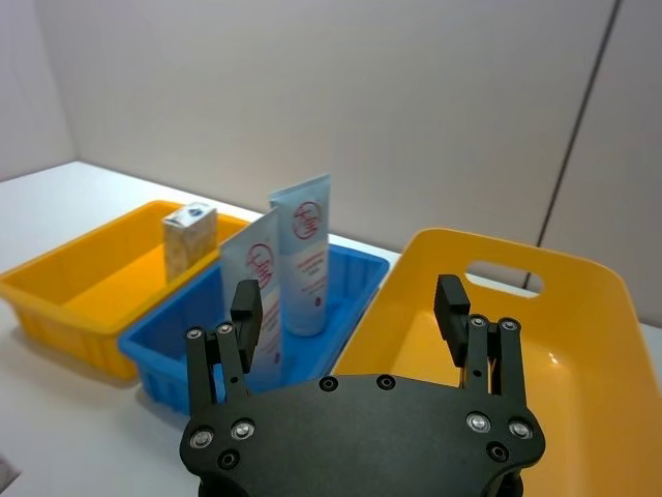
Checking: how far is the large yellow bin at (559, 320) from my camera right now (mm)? Its depth is about 418 millimeters.
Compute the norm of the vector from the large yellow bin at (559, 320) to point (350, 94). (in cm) That's roughly 35.9 centimeters.
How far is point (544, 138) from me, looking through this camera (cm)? That's 43.1 centimeters.
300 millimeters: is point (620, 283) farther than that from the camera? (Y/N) Y
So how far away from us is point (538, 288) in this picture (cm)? Depth: 51.5 centimeters.
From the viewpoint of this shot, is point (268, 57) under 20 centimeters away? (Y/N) N
